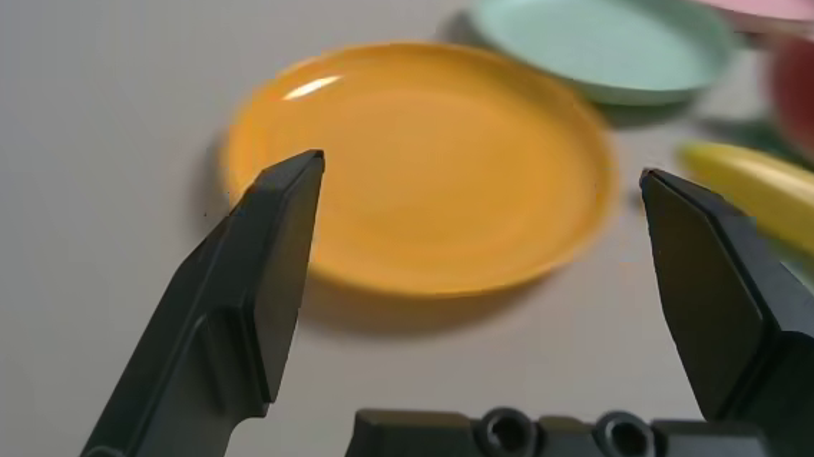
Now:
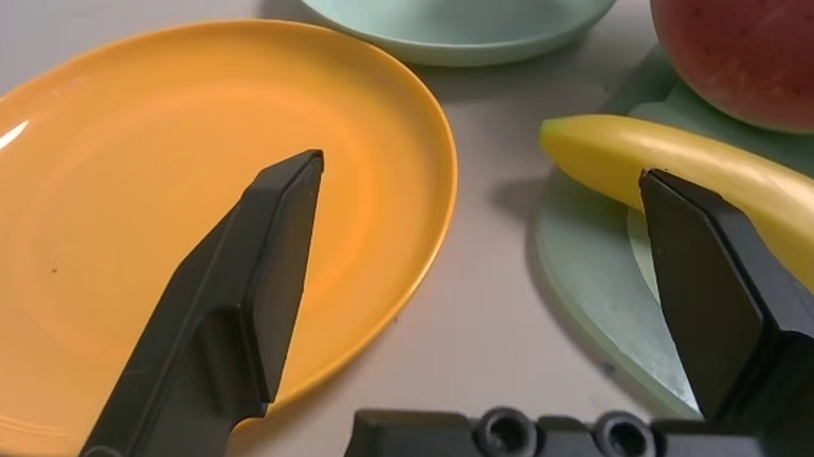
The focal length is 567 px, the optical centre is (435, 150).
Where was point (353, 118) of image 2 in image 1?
[529, 123]
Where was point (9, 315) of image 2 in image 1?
hidden
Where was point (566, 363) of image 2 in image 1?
hidden
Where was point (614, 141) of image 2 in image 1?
[738, 163]
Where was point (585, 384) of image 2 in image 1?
hidden
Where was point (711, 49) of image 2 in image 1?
[812, 116]
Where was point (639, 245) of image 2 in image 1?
hidden
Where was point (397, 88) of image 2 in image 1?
[566, 107]
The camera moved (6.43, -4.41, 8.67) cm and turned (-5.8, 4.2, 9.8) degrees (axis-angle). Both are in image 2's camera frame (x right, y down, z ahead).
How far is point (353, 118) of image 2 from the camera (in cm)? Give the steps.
Match in image 1: (529, 123)
Lens distortion: small
Without the rotation = (529, 123) rotated by (5.8, -4.2, -9.8) degrees = (477, 54)
Parallax in x = 477 - 353 = 124 px
Pixels from centre = 477 - 435 = 42 px
Depth = (focal length * move right - pixels from centre * move ahead) / parallax = (567 * 6.43 - 42 * 8.67) / 124 = (3645.81 - 364.14) / 124 = 3281.67 / 124 = 26.5 cm
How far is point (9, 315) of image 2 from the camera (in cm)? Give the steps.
Match in image 1: hidden, so can't triangulate
Depth: about 19.0 cm
